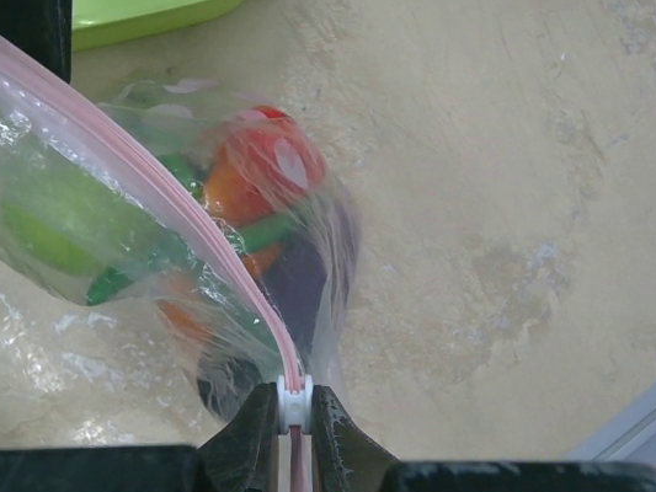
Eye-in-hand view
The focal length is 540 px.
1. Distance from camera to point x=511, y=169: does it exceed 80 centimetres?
no
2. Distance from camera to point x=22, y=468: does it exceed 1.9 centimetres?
yes
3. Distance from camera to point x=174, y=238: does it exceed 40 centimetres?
no
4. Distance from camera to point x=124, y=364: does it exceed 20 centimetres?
yes
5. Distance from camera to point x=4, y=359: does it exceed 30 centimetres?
yes
